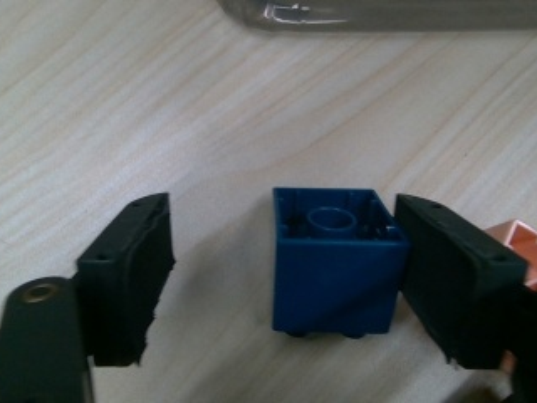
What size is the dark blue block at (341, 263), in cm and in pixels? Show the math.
Actual size ≈ 3.5 cm
Opposite edges: (341, 190), (341, 331)
Apparent size = 331 - 190 = 141 px
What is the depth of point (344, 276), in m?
0.08
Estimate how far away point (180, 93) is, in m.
0.13
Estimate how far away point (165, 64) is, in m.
0.14
